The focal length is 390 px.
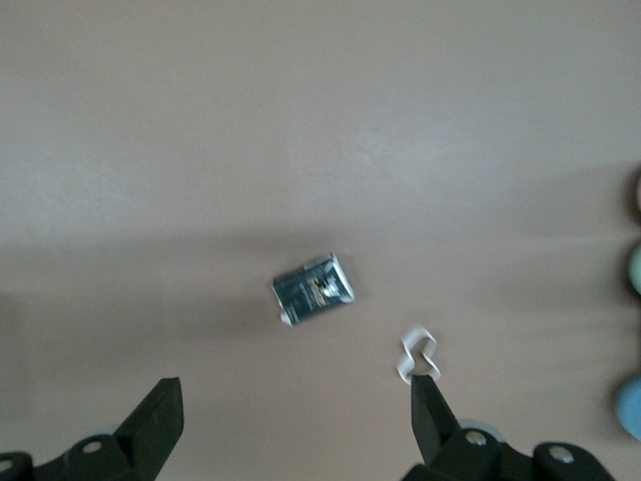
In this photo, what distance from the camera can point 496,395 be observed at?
439mm

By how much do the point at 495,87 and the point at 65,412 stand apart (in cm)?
60.9

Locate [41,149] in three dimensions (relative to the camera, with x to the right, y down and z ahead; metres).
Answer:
(-0.310, -0.102, 0.422)

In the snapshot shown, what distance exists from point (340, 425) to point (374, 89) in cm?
37.7

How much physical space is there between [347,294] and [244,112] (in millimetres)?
221

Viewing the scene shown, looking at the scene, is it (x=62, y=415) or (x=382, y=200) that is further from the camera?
(x=62, y=415)

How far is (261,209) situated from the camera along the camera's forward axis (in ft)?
1.388

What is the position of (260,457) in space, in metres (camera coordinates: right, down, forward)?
(-0.074, 0.256, 0.458)

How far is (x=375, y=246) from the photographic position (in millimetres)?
423

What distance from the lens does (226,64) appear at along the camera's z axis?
15.95 inches

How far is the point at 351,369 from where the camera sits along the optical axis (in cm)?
44.1

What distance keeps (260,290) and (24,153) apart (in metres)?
0.301

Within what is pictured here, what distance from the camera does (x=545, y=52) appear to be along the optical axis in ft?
1.286

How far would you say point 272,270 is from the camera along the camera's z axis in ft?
1.414

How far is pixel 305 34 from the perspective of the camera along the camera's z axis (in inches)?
15.71

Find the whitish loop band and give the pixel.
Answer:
(420,355)

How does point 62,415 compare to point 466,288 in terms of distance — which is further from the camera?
point 62,415

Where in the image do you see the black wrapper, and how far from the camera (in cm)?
[312,291], 41.3 cm
